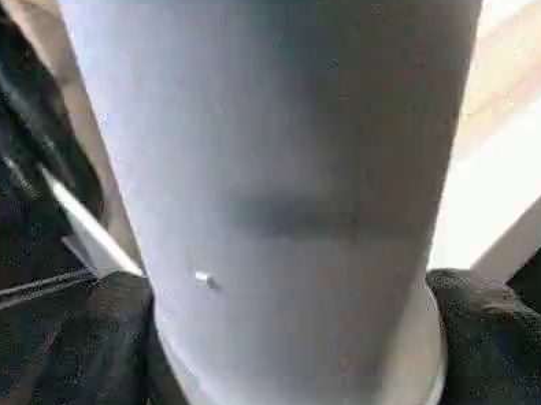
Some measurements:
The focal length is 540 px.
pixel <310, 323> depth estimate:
0.067 meters
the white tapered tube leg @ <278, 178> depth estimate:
0.056 meters
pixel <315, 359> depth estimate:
0.071 meters
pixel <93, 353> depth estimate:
0.072 meters
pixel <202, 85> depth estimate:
0.052 meters
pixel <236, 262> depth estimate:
0.062 meters
